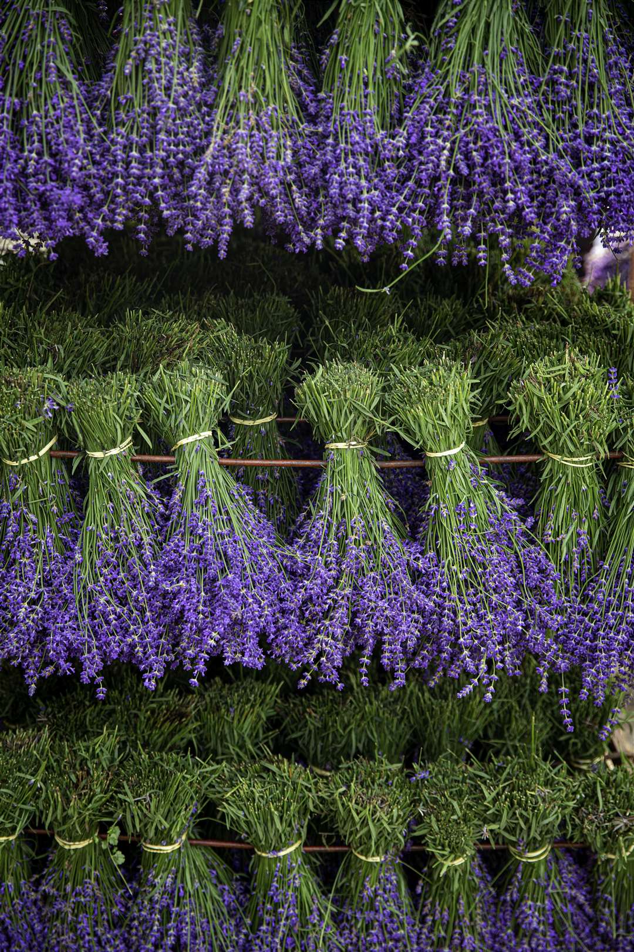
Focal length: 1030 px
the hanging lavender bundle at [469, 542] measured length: 0.390 metres
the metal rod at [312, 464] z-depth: 1.205 metres
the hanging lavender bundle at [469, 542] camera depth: 1.183 metres
